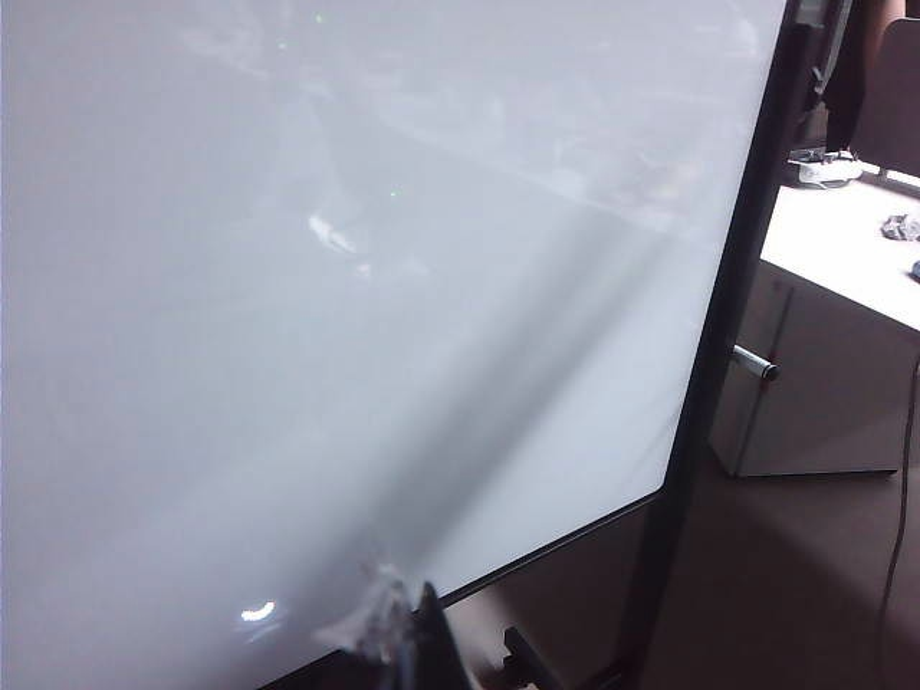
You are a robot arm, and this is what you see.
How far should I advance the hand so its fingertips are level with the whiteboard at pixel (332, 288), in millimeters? 300 mm
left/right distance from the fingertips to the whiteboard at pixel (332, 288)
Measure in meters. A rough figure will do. Left: 0.08 m
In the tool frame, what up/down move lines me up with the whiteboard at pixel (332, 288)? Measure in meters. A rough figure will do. Down: 0.08 m
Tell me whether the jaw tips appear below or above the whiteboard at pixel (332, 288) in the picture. Below
